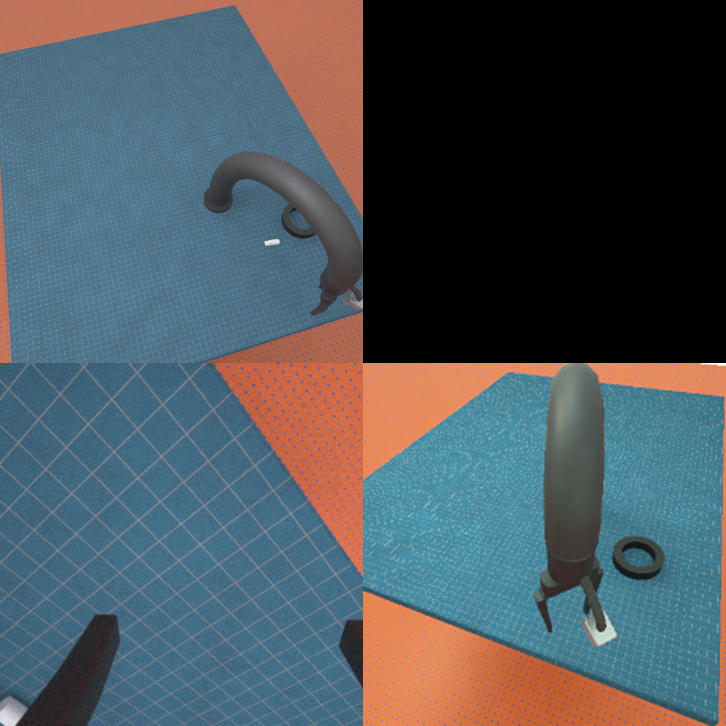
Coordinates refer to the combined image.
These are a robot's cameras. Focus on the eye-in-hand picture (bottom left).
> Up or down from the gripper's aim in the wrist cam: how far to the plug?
Down 130 millimetres
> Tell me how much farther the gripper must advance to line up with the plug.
66 millimetres
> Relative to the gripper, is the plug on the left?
Yes
